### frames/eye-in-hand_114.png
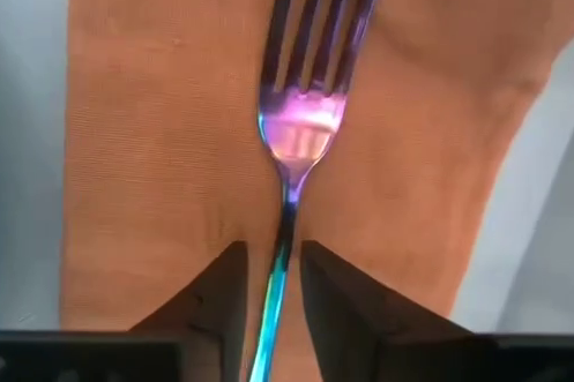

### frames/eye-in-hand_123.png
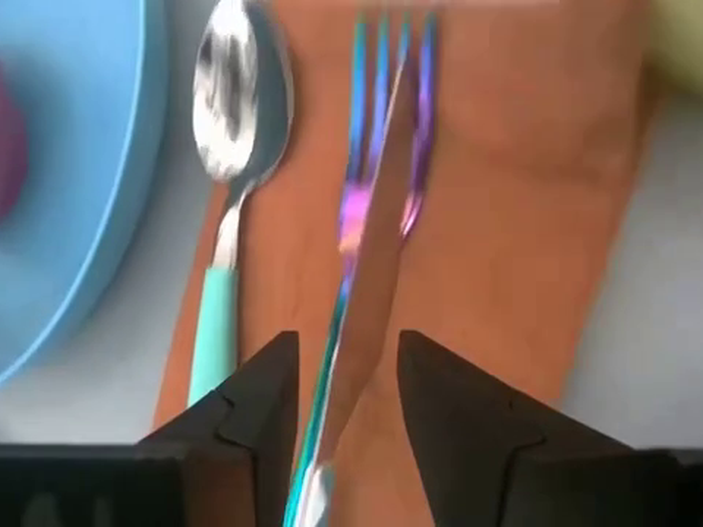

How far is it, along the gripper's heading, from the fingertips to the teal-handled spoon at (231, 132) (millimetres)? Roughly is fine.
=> 63
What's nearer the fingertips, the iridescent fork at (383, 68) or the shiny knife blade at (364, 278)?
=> shiny knife blade
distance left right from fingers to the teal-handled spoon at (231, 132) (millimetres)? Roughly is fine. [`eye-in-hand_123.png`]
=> left 34
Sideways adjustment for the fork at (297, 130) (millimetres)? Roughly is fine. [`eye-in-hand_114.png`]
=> right 5
